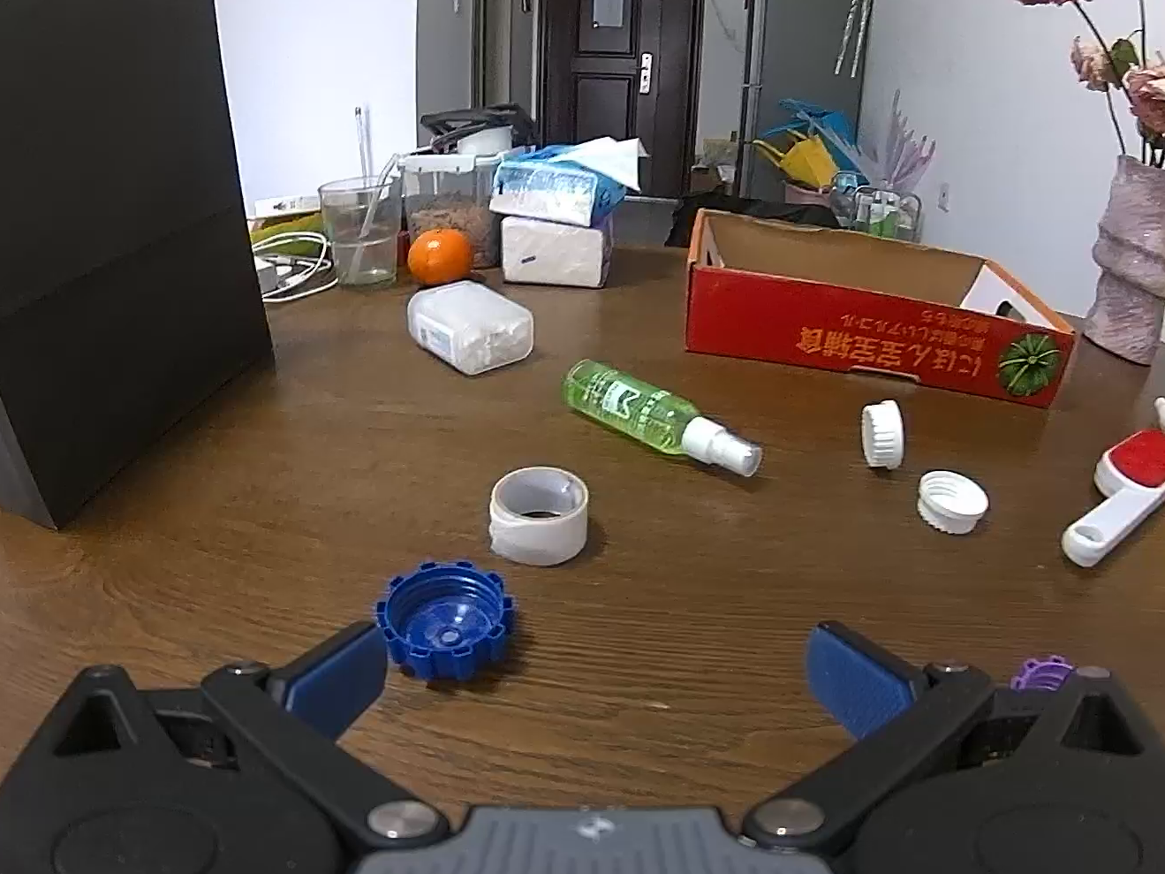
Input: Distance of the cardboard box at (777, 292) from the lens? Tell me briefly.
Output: Estimated at 467 mm.
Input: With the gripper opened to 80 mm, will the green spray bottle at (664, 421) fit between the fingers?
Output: Yep
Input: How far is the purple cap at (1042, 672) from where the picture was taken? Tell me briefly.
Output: Roughly 222 mm.
